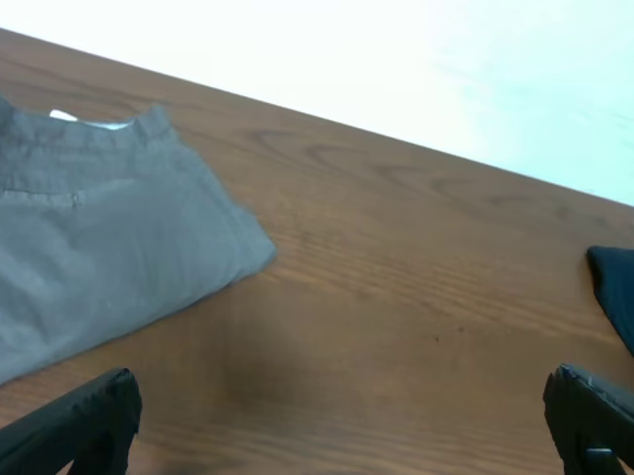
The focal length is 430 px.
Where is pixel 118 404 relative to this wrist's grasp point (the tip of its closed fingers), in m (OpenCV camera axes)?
(-0.045, 0.000, -0.007)

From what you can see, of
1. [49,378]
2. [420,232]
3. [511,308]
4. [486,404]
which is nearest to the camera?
[49,378]

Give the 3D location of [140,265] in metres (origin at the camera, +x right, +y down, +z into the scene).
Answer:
(-0.164, 0.027, 0.411)

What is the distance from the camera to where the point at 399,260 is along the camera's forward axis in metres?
0.536

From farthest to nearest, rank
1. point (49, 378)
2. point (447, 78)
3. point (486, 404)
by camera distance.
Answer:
point (447, 78), point (486, 404), point (49, 378)

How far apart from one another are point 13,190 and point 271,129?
1.100 ft

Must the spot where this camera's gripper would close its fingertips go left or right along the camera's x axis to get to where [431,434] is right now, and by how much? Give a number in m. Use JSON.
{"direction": "right", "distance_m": 0.102}

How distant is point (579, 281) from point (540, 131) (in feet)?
0.836

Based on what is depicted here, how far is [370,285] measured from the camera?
0.498 metres

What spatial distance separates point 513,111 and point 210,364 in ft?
1.920

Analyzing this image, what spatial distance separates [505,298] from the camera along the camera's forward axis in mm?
541

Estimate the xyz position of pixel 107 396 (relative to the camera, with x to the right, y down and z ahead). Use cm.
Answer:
(-4.0, 3.0, 8.4)

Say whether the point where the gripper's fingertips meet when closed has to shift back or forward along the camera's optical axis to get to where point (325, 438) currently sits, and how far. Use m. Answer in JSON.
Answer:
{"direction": "forward", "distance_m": 0.274}

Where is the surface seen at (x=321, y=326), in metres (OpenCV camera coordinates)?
(0.005, 0.092, 0.444)

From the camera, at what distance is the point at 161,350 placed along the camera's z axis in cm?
38.6

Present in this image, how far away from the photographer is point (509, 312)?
0.527 metres

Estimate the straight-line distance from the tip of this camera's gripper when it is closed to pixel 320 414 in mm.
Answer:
313

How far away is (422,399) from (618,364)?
0.295m

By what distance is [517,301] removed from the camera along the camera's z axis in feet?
1.782

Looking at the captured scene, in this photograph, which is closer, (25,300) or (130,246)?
(25,300)

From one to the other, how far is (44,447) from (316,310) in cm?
39.2

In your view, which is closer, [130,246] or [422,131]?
[130,246]

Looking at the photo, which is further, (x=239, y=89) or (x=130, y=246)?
(x=239, y=89)

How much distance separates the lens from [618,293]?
579 mm

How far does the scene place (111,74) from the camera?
0.637 meters

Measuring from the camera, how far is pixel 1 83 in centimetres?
56.4

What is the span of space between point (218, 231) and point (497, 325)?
345mm
